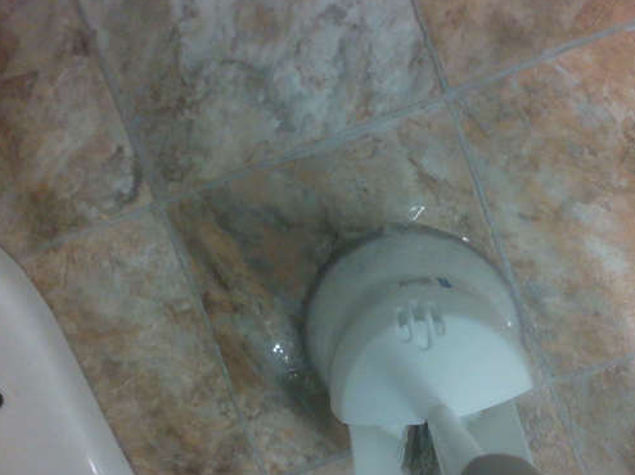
point <504, 130> distance to camera	0.496 m.
spatial distance point <158, 349> to point <112, 360>	0.032 m.
est. distance point <125, 195> to point <480, 330>	0.274 m.
estimated 3D distance, point <504, 130> to point <438, 94>	0.048 m.
point <480, 330> distance to camera	0.333 m.
